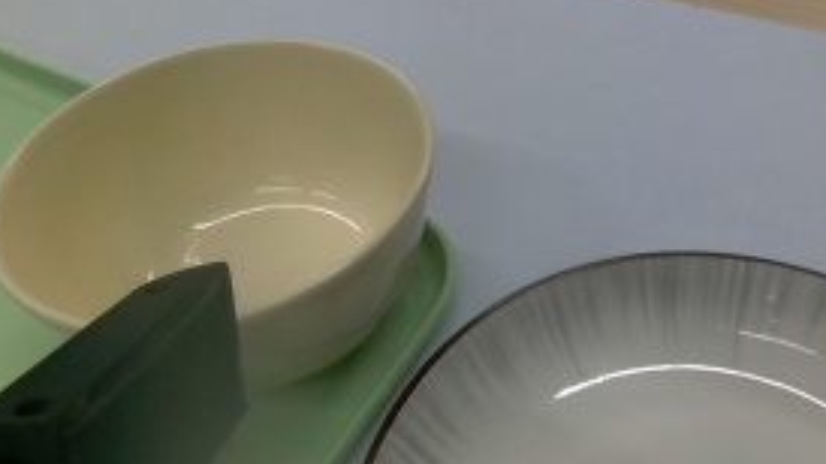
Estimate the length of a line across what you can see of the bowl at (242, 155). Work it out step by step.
Real size: about 12.1 cm
Edge pixels: (35, 133), (414, 255)
Apparent size = sqrt((414 - 35)^2 + (255 - 133)^2) = 398 px
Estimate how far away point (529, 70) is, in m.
0.32
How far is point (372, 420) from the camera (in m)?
0.19
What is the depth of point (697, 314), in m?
0.20
